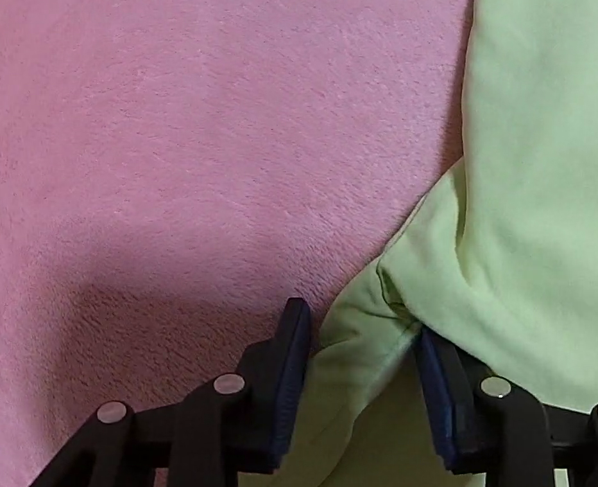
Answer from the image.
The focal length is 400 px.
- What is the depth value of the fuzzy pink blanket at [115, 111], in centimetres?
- 13.5 cm
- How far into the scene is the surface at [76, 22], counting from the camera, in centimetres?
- 14.4 cm
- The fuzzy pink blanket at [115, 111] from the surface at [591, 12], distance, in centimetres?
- 21.4 cm
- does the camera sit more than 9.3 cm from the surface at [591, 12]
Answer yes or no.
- yes
